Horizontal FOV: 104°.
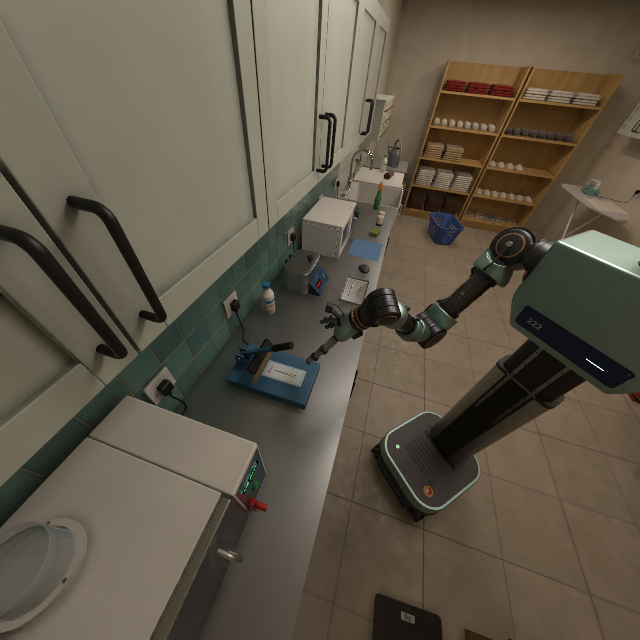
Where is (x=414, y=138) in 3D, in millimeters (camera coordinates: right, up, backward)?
(1494, 2869, -3906)

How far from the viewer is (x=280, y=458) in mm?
744

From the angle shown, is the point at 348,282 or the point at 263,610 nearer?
the point at 263,610

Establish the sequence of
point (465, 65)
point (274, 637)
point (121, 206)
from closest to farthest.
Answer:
1. point (121, 206)
2. point (274, 637)
3. point (465, 65)

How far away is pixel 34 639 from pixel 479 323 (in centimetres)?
300.7

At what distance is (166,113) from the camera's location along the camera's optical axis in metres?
0.291

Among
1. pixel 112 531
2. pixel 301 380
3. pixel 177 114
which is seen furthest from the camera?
pixel 301 380

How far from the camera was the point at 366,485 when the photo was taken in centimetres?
146.5

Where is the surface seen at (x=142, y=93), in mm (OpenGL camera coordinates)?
(-187, 239, -261)

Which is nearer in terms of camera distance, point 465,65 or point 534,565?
point 534,565

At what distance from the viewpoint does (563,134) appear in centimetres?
332.5

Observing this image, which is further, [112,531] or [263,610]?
[263,610]

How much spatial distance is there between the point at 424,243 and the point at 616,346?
11.507 ft

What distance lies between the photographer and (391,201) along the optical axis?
9.007 feet

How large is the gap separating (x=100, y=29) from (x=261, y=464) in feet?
2.390

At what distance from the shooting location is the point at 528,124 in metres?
3.434

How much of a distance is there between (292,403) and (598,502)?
2055 millimetres

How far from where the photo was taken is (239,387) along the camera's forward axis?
0.880 meters

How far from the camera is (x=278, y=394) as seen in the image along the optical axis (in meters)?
0.845

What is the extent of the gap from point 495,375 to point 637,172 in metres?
3.960

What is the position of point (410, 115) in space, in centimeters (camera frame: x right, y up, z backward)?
(137.0, 309.5, -373.9)

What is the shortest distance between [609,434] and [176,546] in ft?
9.046

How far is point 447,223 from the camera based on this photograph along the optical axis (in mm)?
3894
